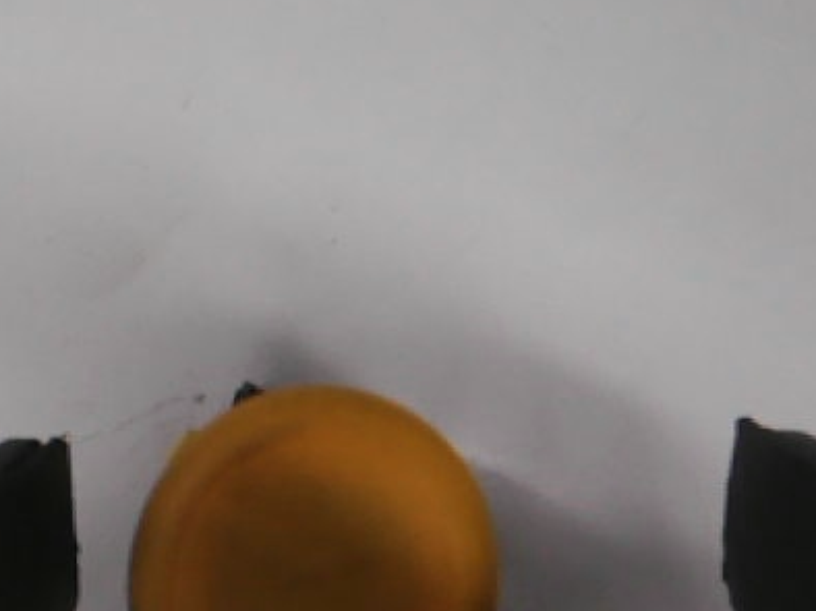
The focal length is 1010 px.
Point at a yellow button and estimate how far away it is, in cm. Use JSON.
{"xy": [317, 564], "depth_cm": 10.5}
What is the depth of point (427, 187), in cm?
18.9
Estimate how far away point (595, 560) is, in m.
0.183
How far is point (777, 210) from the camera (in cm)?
19.4
